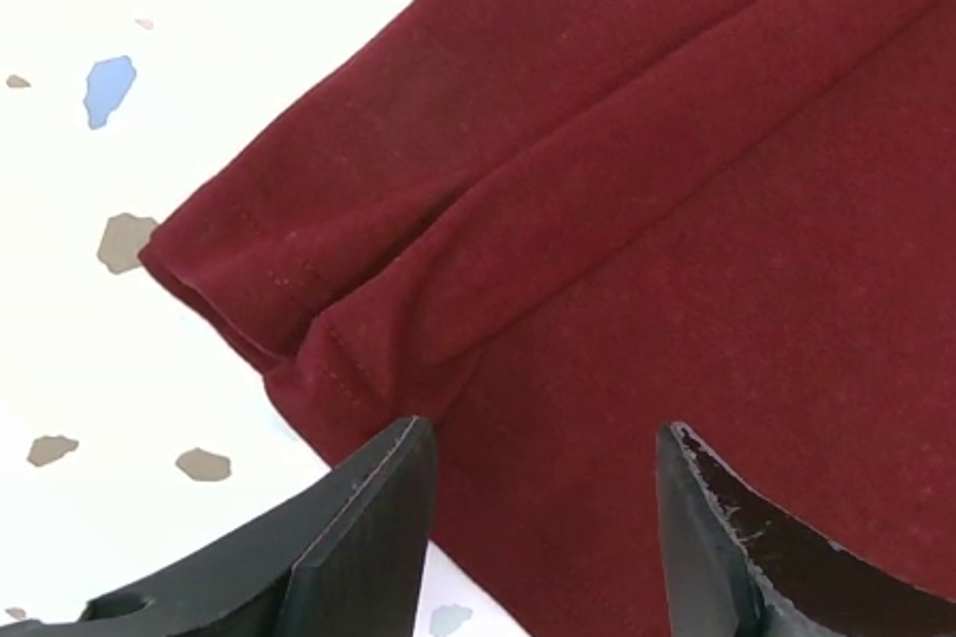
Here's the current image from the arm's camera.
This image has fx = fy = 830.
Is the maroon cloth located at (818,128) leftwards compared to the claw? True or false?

false

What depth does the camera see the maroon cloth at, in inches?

8.3 in

